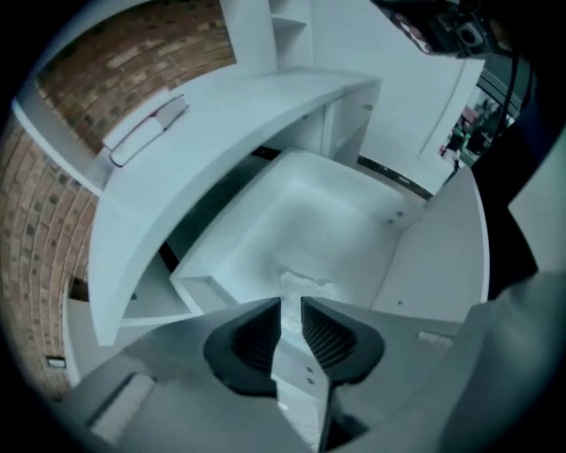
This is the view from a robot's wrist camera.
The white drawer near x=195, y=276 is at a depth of 7.9 inches.
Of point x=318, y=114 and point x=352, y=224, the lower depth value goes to point x=318, y=114.
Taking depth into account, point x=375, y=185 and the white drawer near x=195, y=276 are 13.7 inches apart.
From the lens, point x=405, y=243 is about 7.7 inches away.
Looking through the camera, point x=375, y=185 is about 7.8 inches away.
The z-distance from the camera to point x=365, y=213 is 10.1 inches.
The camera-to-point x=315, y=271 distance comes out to 9.0 inches.
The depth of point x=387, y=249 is 8.8 inches.
